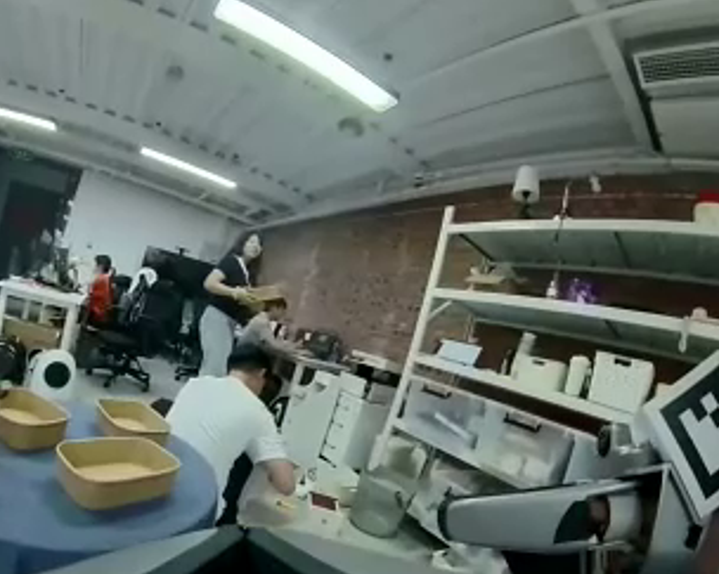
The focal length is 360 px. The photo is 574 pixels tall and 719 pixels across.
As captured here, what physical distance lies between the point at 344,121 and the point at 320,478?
239.6cm

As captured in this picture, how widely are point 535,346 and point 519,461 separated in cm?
92.4

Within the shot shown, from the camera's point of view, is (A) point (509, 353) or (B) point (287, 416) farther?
(B) point (287, 416)

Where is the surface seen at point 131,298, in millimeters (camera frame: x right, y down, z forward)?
(-2350, 48, 3242)

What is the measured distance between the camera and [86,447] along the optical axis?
34.9 cm

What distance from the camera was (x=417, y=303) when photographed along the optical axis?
3.181 metres

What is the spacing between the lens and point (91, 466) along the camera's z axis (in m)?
0.350

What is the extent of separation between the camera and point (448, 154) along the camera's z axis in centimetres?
336.8

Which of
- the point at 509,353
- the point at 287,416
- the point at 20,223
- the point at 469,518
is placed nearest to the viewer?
the point at 469,518

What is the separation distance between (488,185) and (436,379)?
1.648 m

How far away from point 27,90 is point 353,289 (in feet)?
13.636

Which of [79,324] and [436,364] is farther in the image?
[79,324]

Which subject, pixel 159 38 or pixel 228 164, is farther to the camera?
pixel 228 164

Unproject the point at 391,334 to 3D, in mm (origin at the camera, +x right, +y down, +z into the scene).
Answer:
(288, 411, 3241)

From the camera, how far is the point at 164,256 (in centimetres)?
470.5

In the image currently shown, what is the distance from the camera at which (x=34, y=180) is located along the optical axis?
360.4 cm

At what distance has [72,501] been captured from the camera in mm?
271

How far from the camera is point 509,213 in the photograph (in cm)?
289.2

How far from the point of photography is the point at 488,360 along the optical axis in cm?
246.2

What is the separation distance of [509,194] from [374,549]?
267.0cm

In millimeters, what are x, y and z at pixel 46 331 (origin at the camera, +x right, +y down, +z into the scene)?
(-2022, 217, 1744)

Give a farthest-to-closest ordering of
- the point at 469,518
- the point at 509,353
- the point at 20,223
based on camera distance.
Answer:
the point at 20,223 → the point at 509,353 → the point at 469,518

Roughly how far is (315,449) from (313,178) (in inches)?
127.43
